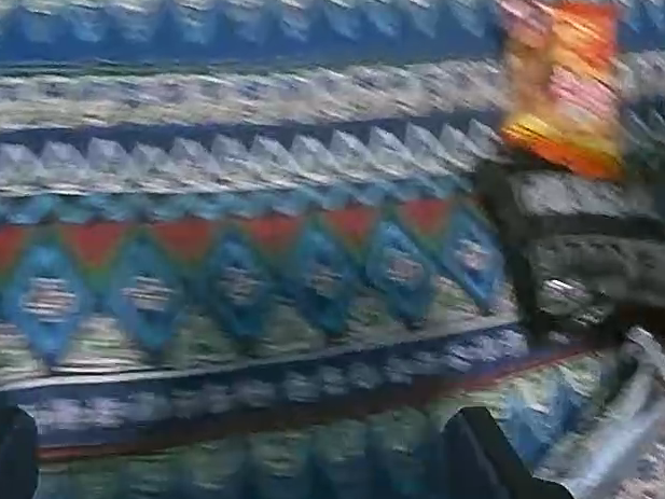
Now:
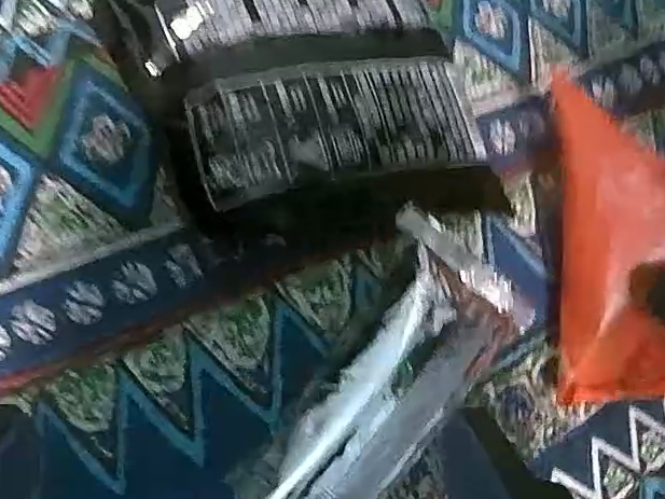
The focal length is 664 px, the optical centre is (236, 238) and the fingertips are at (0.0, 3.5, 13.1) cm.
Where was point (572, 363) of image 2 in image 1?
out of view
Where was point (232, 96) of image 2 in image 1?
[564, 247]
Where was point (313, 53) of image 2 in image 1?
[603, 227]
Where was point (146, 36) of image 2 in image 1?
[512, 197]
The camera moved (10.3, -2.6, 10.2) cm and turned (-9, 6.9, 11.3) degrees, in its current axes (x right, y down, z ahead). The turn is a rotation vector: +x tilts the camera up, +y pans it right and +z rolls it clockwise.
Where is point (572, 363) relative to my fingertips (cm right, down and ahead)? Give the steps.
In image 1: out of view, so can't triangulate
Estimated depth ≈ 17.2 cm
Right of the camera ≈ 9.7 cm
Down from the camera ≈ 3.6 cm
Offset = (right, down, depth) − fingertips = (9.7, 3.6, 17.2) − (0.0, 3.5, 13.1) = (9.7, 0.1, 4.1) cm
Between the fingers? no
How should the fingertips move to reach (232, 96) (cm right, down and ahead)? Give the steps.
In image 1: (564, 247)
Lens distortion: too large to triangulate
Estimated depth ≈ 16.6 cm
Right of the camera = (x − centre x) × depth / focal length = (232 − 236) × 16.6 / 664 = -0.1 cm
Down from the camera = (y − centre y) × depth / focal length = (96 − 238) × 16.6 / 664 = -3.6 cm
Offset = (right, down, depth) − fingertips = (-0.1, -3.6, 16.6) − (0.0, 3.5, 13.1) = (-0.1, -7.1, 3.5) cm
Between the fingers? no
